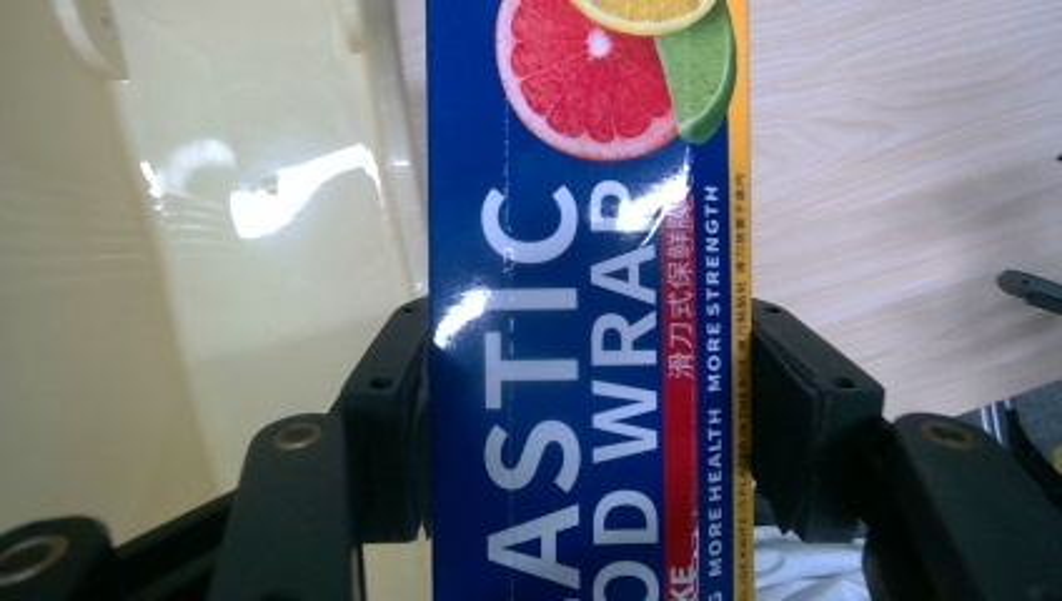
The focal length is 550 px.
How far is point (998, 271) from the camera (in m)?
0.438
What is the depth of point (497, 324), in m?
0.082
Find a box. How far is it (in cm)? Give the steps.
Position in the image: (577, 326)
Edge pixels: (430, 301), (749, 299)
Apparent span = sqrt((749 - 430)**2 + (301 - 299)**2) = 319 px
True span ~ 4.9 cm
Depth = focal length * true span / apparent span = 550 * 4.9 / 319 = 8.4 cm
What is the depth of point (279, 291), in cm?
32.8
